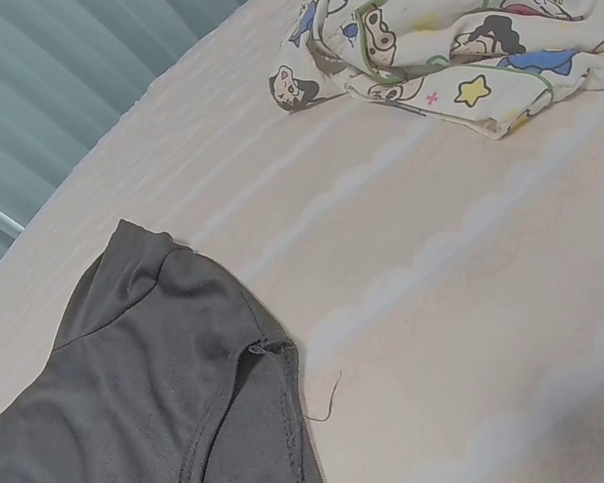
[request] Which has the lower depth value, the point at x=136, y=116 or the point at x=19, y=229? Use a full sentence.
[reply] Of the point at x=19, y=229 and the point at x=136, y=116, the one nearer the lens is the point at x=136, y=116.
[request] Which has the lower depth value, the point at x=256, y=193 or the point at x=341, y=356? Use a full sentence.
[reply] Of the point at x=341, y=356 and the point at x=256, y=193, the one nearer the lens is the point at x=341, y=356.
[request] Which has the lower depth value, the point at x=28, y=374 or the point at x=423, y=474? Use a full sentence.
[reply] Of the point at x=423, y=474 and the point at x=28, y=374, the one nearer the lens is the point at x=423, y=474.
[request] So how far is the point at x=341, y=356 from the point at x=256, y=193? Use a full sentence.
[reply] The distance from the point at x=341, y=356 to the point at x=256, y=193 is 15.6 cm.
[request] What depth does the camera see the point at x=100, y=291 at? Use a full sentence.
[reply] The camera sees the point at x=100, y=291 at a depth of 28.7 cm.
